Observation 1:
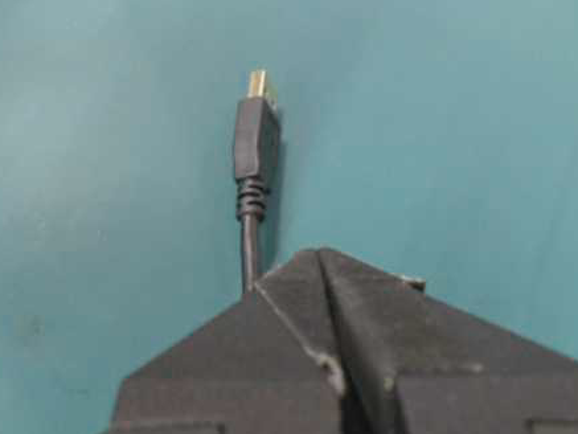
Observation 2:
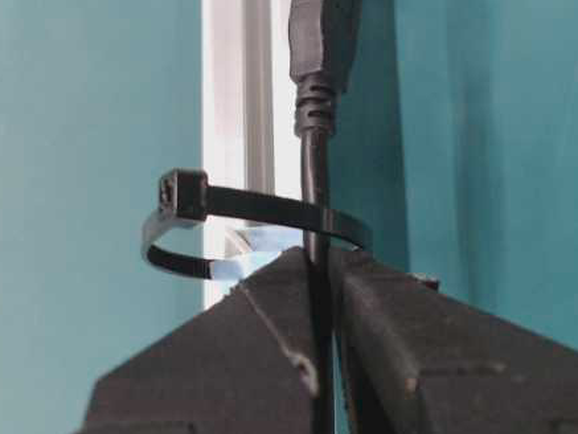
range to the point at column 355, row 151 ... 23 cm
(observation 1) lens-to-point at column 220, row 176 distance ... 25 cm
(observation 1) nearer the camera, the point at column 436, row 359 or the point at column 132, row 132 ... The point at column 436, row 359
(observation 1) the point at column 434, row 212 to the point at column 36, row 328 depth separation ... 4 cm
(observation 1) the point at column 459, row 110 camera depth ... 28 cm
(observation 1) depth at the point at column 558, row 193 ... 27 cm
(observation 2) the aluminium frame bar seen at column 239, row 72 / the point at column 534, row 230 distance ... 9 cm
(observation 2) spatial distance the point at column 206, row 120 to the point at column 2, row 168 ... 6 cm
